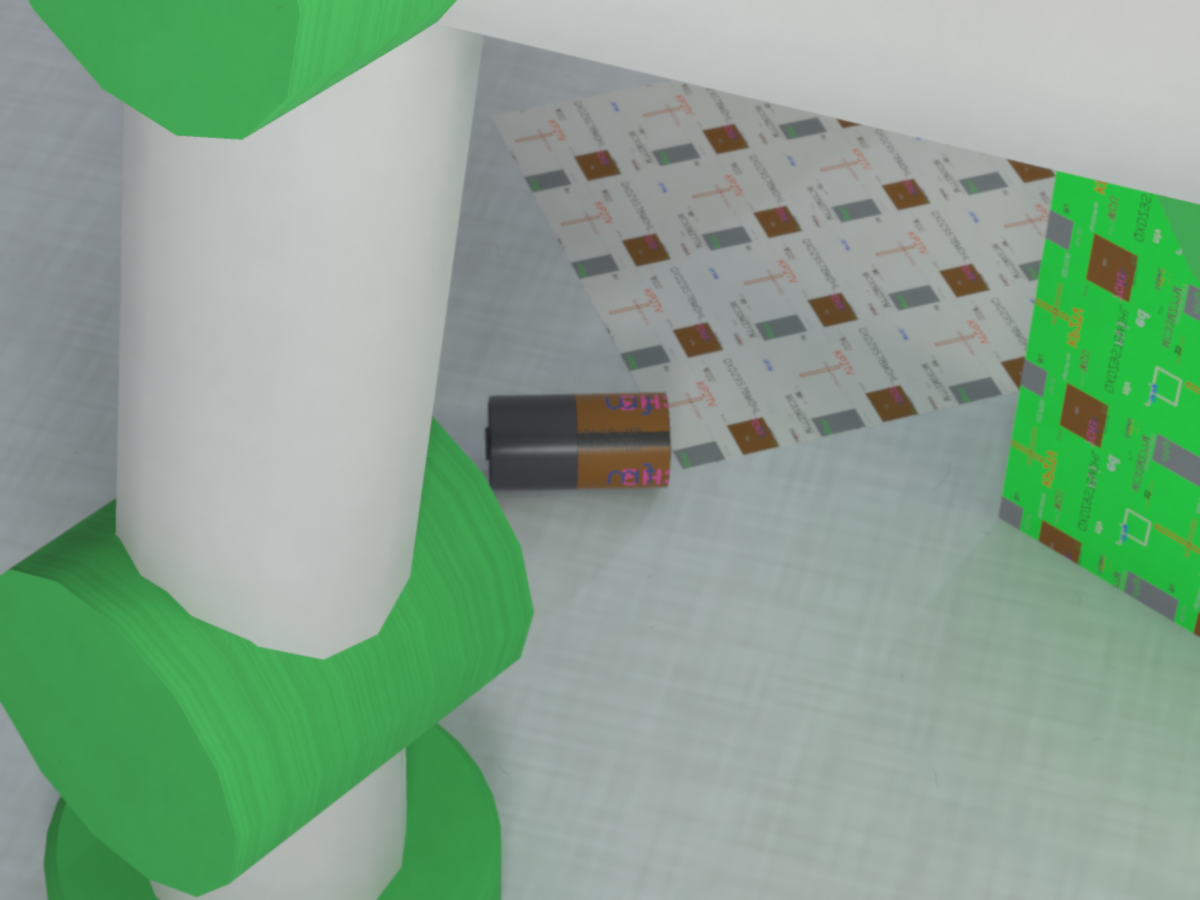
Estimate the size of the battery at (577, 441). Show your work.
True span ≈ 6.2 cm
Edge pixels: (485, 443), (670, 439)
Span in pixels = √((670 - 485)² + (443 - 439)²) = 185 px
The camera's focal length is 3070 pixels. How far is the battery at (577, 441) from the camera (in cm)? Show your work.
Distance from the camera = focal length × true span / span in pixels = 3070 × 6.2 / 185 = 102.9 cm
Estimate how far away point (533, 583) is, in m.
1.023
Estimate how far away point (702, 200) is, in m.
1.171
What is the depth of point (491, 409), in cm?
103.6
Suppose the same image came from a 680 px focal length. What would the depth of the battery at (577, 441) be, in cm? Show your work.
Distance from the camera = focal length × true span / span in pixels = 680 × 6.2 / 185 = 22.8 cm
